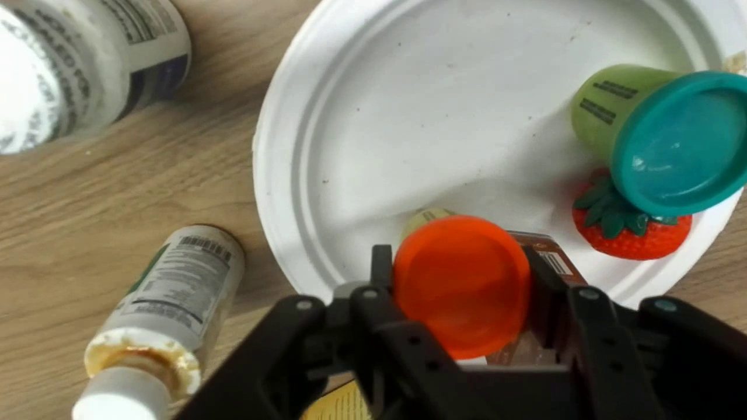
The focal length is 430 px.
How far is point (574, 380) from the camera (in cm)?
9.3
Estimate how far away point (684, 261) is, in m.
0.211
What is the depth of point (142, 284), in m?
0.172
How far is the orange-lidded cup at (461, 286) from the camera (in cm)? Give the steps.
Actual size ≈ 4.9 cm
Endpoints: (394, 271), (529, 303)
Size in pixels = √((529 - 394)² + (303 - 271)²) = 139 px
Depth = focal length × actual size / size in pixels = 430 × 4.9 / 139 = 15.2 cm
